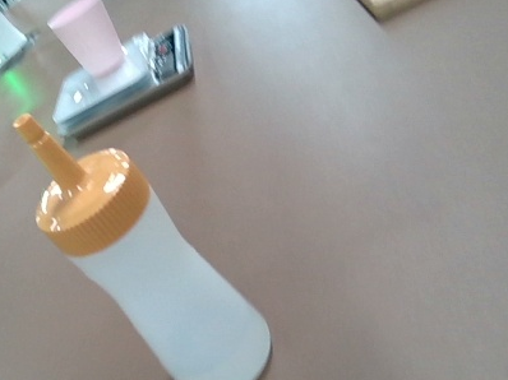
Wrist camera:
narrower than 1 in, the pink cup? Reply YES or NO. NO
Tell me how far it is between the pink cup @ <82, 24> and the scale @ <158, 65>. 4 in
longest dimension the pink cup 4 in
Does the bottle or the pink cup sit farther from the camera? the pink cup
